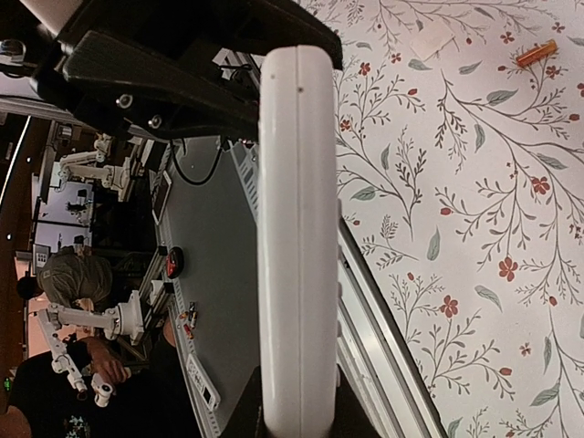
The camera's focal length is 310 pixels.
1. Would the surface at column 47, row 71 be farther from the viewpoint than the surface at column 458, row 278? Answer yes or no.
no
2. Estimate how far from the lens the surface at column 414, row 100 is. (Unit: cm) Number only.
29.4
3. What distance separates the surface at column 414, row 100 from the surface at column 47, row 71? (Unit: cm) Number only.
31.1
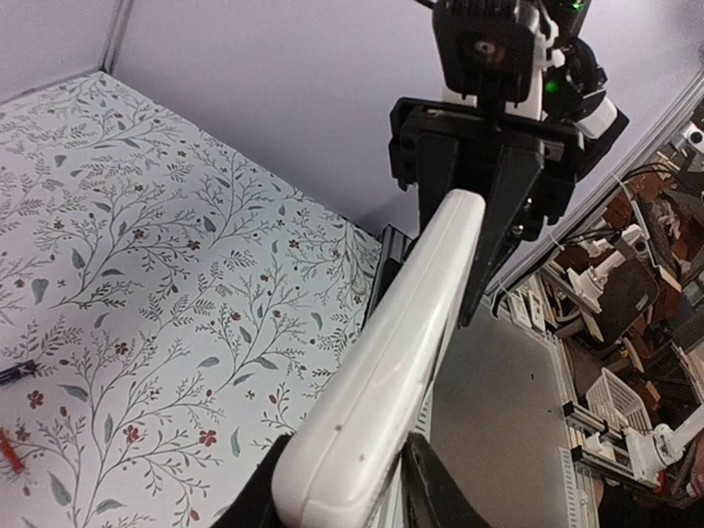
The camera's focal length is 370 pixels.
4. Would the surface at column 42, row 318 be farther from the viewpoint than the surface at column 228, row 98? Answer yes or no.
no
5. Estimate how far from the lens the surface at column 266, row 55 is. (Unit: cm) Number only.
61.2
6. What distance separates the surface at column 42, row 318 from the surface at column 626, row 417? (Unit: cm) Number only.
160.5
